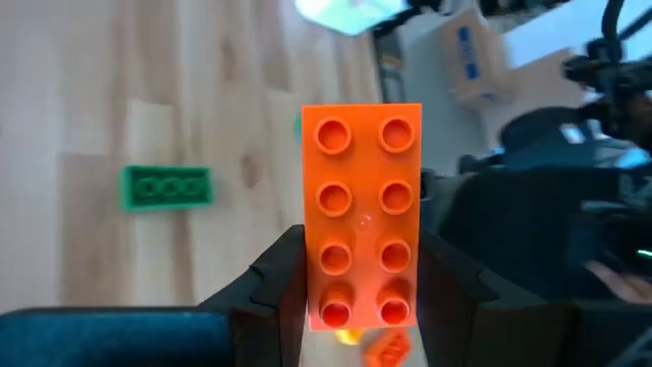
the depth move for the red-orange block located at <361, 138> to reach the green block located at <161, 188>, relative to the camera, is farther
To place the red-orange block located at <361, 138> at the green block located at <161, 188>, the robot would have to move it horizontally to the left in the image.
